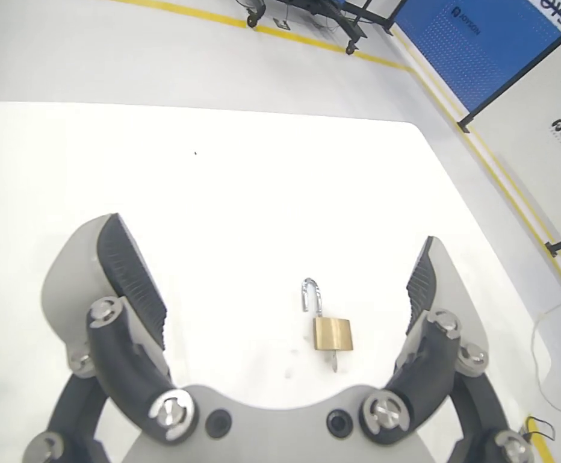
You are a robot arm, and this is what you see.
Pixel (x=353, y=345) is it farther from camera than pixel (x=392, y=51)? No.
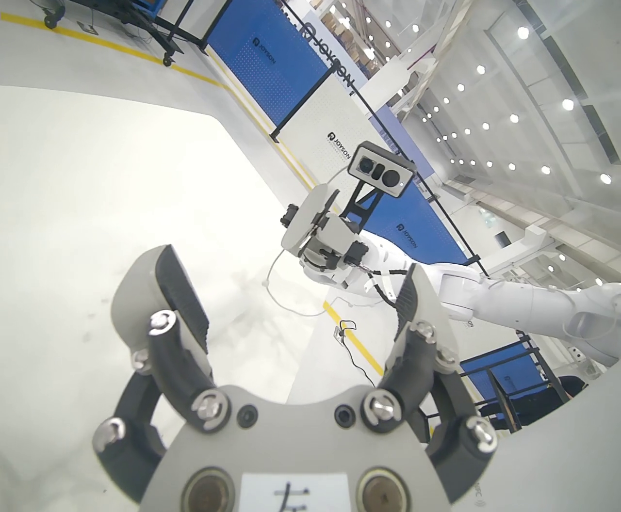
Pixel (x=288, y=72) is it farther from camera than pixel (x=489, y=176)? No.
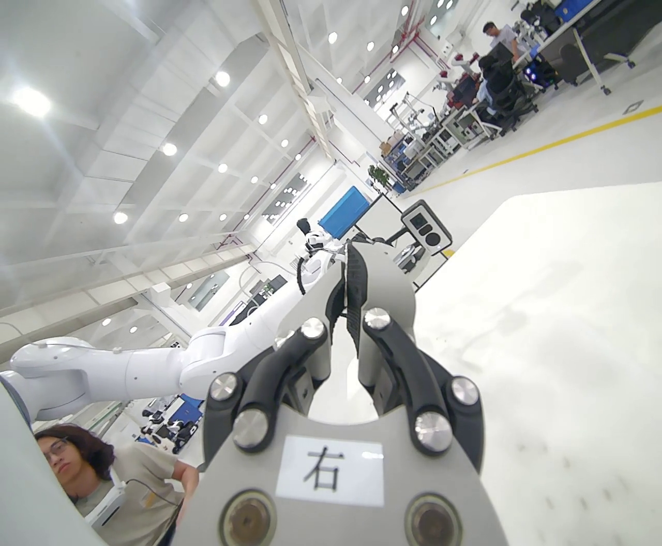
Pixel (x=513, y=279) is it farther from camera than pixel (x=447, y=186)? No.
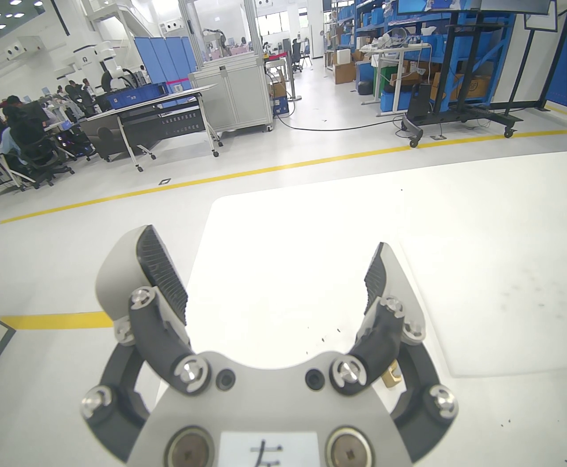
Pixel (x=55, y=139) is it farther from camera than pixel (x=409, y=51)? Yes.
